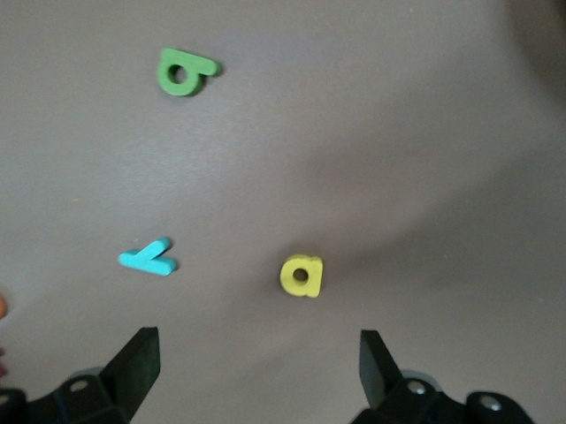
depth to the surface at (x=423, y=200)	200 mm
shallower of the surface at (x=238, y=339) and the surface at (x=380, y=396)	the surface at (x=380, y=396)
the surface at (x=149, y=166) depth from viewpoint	214 mm
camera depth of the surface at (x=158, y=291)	231 mm
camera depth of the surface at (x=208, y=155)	208 mm
